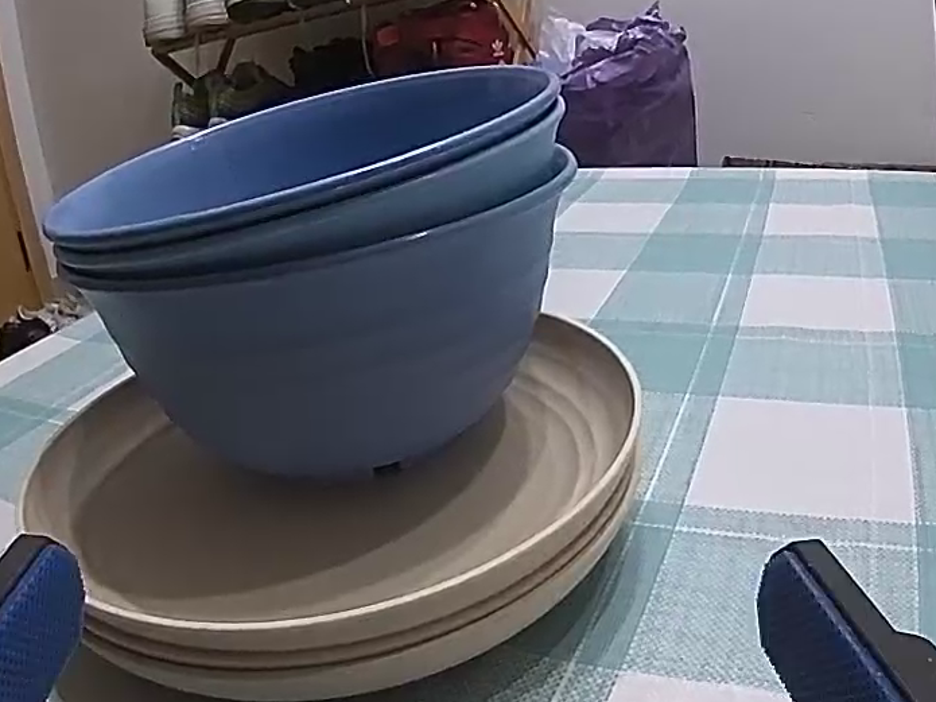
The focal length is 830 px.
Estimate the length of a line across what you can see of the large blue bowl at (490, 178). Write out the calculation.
Real size: about 13.2 cm
Edges: (76, 284), (553, 148)
Size in the image = sqrt((553 - 76)^2 + (284 - 148)^2) = 496 px
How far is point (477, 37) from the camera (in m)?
1.153
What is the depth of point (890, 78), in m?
1.093
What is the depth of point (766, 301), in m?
0.395
